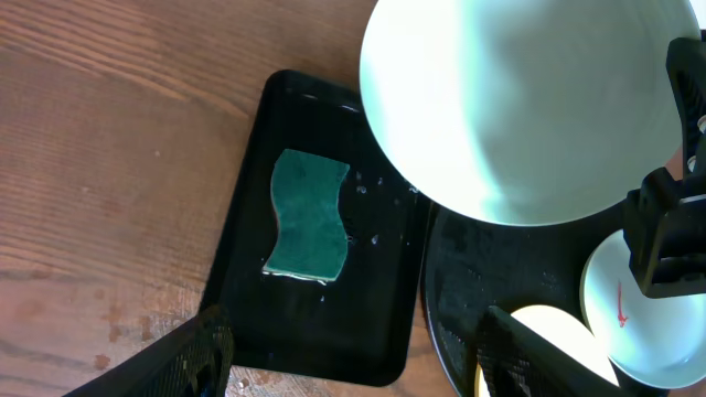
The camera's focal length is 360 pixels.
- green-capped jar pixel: no green-capped jar in this image
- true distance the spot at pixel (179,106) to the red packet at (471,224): no red packet visible
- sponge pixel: (311,215)
